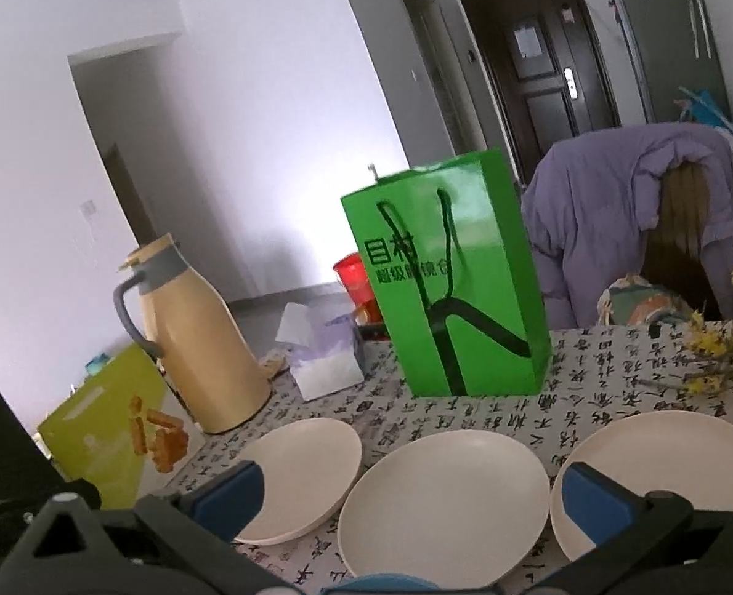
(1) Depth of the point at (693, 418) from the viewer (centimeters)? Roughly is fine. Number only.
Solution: 35
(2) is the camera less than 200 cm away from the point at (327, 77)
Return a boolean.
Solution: false
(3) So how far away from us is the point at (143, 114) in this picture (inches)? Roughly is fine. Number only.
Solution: 148
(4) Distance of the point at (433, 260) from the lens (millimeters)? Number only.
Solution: 509
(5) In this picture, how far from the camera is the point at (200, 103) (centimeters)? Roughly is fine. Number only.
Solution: 340
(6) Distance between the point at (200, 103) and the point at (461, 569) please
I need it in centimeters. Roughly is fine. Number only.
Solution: 388
